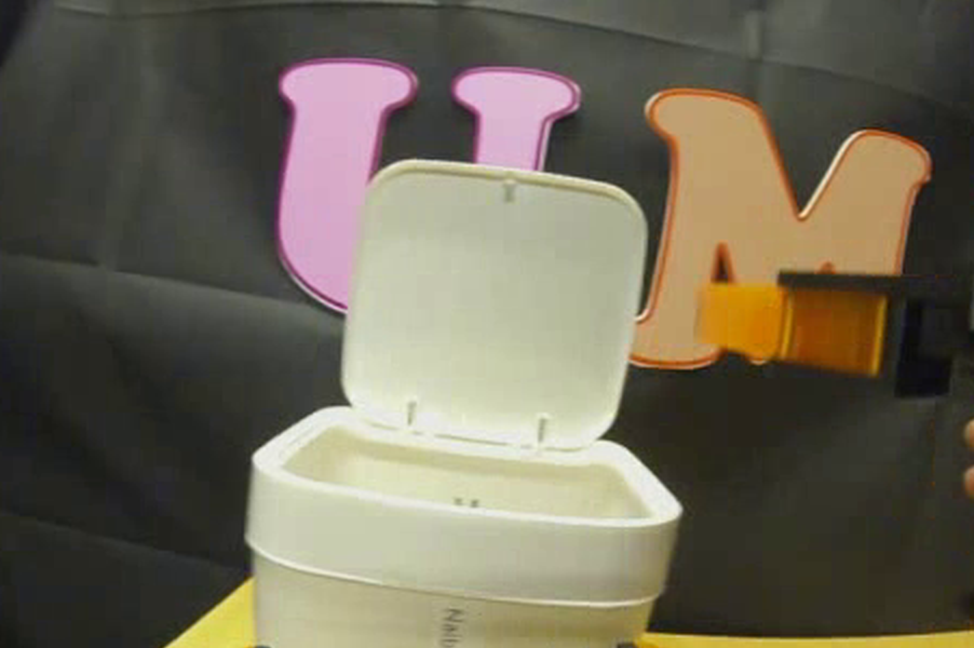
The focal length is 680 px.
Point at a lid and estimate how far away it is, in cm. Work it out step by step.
Pixel: (495, 301)
Opposite edges: (352, 284), (632, 324)
Apparent size = √((632 − 352)² + (324 − 284)²) = 283 px
Physical size ≈ 18.8 cm
Depth = focal length × physical size / apparent size = 680 × 18.8 / 283 = 45.2 cm
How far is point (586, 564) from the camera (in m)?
0.275
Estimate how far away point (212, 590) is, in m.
0.718
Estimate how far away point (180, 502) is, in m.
0.703
